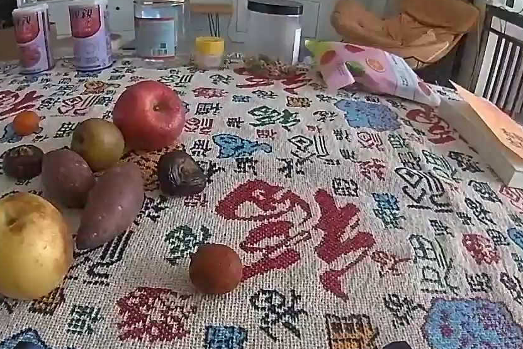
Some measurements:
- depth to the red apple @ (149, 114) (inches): 13.0
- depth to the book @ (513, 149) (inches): 13.3
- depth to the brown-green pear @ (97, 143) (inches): 12.3
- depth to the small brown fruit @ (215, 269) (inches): 8.8
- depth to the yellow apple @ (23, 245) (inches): 7.9
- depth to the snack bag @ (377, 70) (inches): 19.4
